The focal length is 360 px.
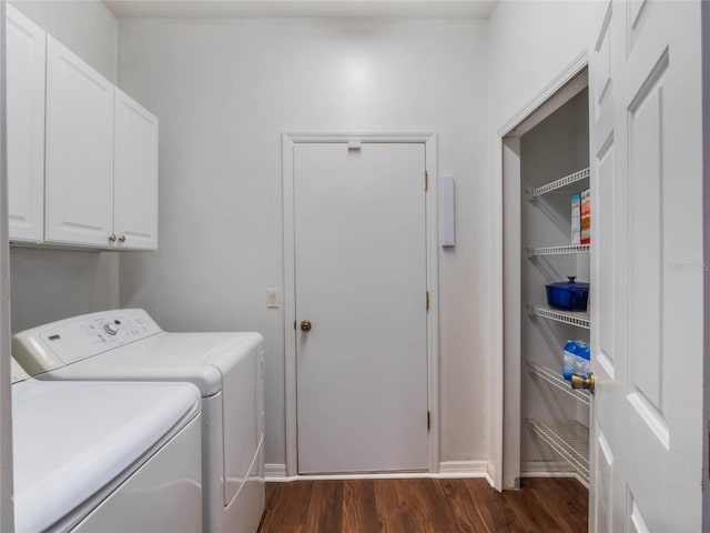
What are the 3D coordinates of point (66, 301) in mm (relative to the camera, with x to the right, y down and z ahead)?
(-1394, 169, 1724)

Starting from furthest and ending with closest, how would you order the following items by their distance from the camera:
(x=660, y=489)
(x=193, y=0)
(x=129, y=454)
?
(x=193, y=0)
(x=129, y=454)
(x=660, y=489)

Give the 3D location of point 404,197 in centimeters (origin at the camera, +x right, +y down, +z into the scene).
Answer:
(29, -40, 209)

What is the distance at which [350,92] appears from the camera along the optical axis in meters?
2.08

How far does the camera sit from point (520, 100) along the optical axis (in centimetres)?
170

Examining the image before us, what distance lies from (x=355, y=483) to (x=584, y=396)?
129cm

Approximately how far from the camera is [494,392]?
200 cm

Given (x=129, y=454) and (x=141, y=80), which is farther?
(x=141, y=80)

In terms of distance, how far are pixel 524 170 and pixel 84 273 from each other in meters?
2.47

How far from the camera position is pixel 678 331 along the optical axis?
0.47 meters

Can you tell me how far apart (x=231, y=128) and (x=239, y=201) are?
1.40ft

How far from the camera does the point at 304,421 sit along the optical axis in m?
2.08

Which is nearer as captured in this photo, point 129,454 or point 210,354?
point 129,454

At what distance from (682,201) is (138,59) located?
2580mm

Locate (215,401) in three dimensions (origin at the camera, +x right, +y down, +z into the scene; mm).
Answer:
(-450, 436, 1154)

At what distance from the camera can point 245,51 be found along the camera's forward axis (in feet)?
6.82

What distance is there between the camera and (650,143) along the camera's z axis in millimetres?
573

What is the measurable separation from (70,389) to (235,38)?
1.98 metres

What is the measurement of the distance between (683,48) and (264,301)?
6.40ft

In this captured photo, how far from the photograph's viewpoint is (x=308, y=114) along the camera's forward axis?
2.08 m

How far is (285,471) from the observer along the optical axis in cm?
206

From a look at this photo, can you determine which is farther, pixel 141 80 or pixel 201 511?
pixel 141 80

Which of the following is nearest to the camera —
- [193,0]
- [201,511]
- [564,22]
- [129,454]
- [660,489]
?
[660,489]
